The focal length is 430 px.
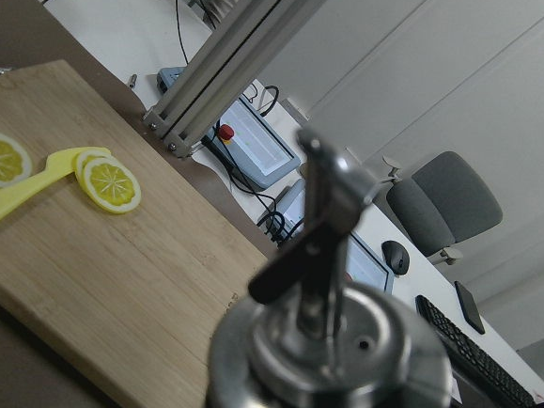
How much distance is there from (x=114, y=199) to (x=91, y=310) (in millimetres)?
109

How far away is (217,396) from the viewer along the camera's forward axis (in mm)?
157

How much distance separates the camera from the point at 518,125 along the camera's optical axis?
215.3cm

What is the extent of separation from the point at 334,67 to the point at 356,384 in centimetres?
231.0

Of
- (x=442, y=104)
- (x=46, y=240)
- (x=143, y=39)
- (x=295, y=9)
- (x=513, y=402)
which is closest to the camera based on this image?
(x=46, y=240)

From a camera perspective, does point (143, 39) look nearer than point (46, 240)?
No

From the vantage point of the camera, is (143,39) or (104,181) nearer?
(104,181)

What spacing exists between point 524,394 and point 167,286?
1.08 metres

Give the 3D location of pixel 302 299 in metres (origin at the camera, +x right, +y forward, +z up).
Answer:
(0.011, 0.160, -0.035)

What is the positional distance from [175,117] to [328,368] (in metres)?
0.41

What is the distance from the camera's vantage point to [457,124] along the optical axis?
7.351 ft

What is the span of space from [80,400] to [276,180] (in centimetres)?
60.3

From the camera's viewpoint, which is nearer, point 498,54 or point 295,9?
point 295,9

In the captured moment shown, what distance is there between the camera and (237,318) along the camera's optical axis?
0.604 ft

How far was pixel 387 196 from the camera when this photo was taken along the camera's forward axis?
228.4cm

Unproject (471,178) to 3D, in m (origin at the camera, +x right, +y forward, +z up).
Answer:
(0.951, 2.083, 0.123)

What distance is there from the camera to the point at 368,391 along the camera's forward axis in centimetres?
14.8

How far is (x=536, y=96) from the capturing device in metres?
2.08

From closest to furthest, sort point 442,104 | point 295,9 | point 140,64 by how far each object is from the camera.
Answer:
point 295,9
point 140,64
point 442,104

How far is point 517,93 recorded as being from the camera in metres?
2.10

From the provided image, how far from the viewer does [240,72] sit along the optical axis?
467 mm

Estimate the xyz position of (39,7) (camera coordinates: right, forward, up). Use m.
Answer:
(-0.279, 0.523, 0.236)

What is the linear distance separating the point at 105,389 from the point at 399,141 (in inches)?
89.25
